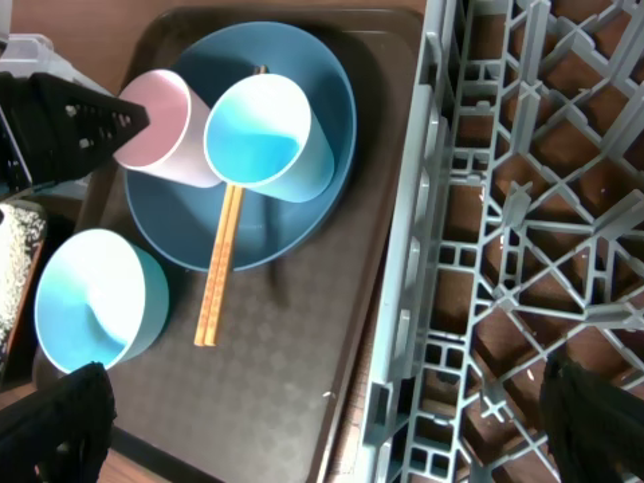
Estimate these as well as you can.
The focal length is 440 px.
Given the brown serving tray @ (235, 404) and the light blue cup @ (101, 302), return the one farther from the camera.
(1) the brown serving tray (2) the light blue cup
(2)
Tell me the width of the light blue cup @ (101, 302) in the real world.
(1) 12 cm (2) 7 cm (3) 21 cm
(1)
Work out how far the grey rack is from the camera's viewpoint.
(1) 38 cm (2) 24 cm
(2)
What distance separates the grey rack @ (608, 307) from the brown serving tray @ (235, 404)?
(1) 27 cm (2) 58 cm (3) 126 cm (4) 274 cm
(1)
